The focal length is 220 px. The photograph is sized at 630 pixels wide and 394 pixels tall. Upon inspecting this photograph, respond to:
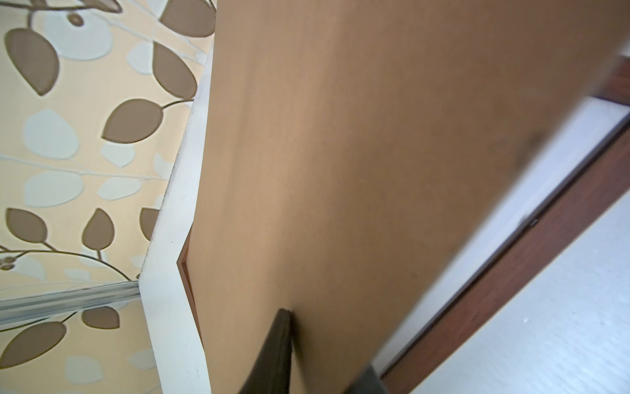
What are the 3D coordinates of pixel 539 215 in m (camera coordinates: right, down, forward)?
(0.127, 0.010, 0.123)

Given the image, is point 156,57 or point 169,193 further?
point 169,193

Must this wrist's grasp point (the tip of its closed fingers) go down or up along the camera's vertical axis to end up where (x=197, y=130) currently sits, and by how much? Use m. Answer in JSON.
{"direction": "up", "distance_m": 0.174}

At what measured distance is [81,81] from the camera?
0.371 metres

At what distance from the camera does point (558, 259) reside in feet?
0.391

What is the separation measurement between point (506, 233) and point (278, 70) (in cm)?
15.8

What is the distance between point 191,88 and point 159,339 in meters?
0.502

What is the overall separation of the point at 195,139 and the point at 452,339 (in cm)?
48.0

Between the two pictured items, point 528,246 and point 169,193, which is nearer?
point 528,246

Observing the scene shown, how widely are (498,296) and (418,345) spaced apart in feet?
0.197

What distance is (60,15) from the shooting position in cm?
32.6

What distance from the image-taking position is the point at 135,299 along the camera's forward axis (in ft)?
1.992

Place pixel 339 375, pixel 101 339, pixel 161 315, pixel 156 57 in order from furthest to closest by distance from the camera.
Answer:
pixel 101 339 → pixel 161 315 → pixel 156 57 → pixel 339 375

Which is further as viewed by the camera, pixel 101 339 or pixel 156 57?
pixel 101 339

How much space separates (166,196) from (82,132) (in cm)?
17.2

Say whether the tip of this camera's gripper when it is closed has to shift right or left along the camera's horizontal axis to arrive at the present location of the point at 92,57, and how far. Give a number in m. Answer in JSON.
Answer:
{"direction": "left", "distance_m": 0.370}

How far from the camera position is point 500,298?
0.425 feet

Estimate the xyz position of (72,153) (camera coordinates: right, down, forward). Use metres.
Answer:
(-0.450, -0.076, 0.407)

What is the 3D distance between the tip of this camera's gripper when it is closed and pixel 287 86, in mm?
103

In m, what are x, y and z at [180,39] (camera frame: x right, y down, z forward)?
(-0.259, -0.286, 0.424)

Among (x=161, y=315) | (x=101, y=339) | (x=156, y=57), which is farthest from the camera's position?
(x=101, y=339)

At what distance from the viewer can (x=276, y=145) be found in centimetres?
11.3

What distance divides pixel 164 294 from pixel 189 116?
355mm

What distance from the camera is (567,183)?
0.386ft

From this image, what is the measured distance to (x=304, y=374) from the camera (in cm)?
8.4

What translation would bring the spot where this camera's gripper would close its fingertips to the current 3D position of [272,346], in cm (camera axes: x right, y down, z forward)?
(-1.3, -0.5, -2.3)

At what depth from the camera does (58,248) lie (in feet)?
1.531
